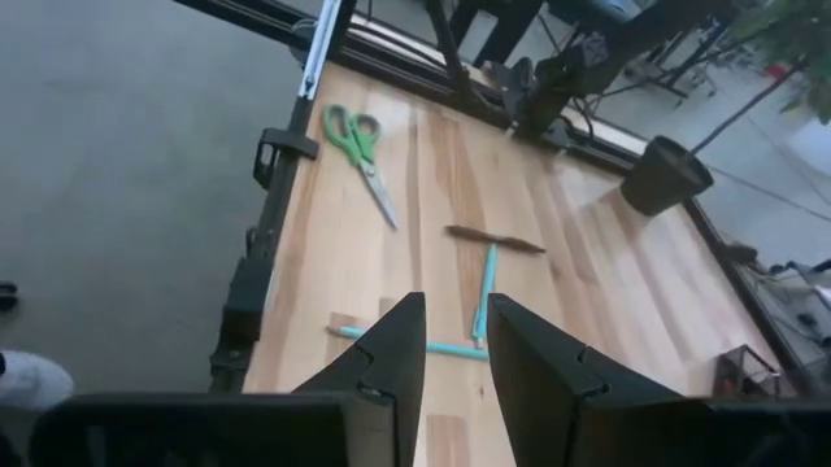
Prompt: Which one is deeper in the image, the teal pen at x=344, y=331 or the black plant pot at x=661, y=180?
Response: The black plant pot

